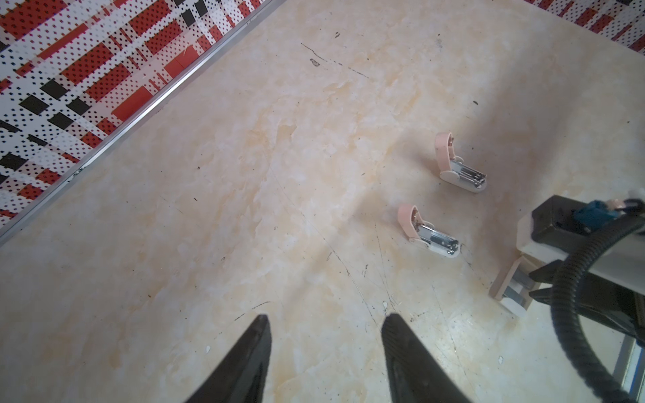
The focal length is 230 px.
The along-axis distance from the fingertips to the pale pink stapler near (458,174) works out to twenty-four centimetres.
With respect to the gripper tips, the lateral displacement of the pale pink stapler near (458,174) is nineteen centimetres to the right.
